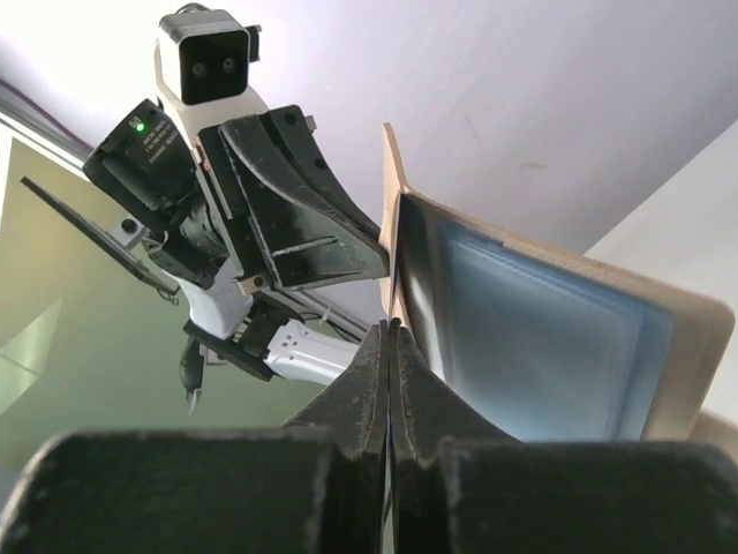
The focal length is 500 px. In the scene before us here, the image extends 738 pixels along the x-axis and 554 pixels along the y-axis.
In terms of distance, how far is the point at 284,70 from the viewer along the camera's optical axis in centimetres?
67.1

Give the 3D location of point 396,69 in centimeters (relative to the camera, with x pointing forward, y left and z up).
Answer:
(63.7, -3.6, 26.6)

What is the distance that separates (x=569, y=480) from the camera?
30mm

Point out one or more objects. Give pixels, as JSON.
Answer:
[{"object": "pale blue clear pocket", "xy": [548, 341]}]

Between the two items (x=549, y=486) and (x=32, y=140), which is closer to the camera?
(x=549, y=486)

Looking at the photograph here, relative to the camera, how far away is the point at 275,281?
29.4 centimetres

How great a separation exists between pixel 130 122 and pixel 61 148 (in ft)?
1.99

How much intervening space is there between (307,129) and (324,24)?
0.41 m

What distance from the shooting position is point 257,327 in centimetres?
62.0

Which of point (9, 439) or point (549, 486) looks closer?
point (549, 486)

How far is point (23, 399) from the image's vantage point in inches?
64.59

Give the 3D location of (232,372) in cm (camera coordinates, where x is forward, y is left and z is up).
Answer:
(103.5, 27.9, -19.5)

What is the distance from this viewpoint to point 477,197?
2.342 feet

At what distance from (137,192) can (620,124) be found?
0.56 m

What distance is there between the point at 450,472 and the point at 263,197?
26.3 centimetres

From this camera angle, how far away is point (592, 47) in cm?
56.5

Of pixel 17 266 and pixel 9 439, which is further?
pixel 9 439

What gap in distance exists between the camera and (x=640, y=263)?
52.6 centimetres
